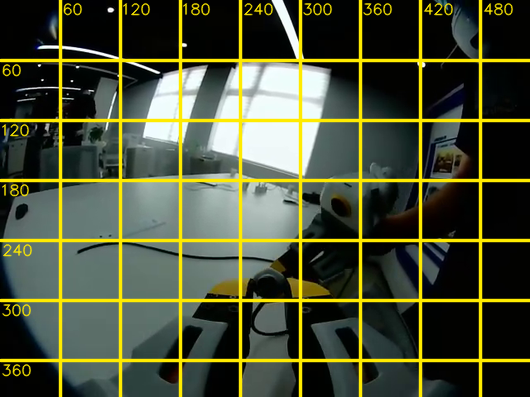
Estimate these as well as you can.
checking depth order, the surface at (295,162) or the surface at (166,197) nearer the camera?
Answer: surface at (166,197)
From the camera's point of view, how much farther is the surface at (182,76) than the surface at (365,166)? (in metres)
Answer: 1.10
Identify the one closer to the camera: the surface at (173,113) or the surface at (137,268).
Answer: surface at (137,268)
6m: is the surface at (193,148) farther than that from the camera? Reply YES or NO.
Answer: NO.
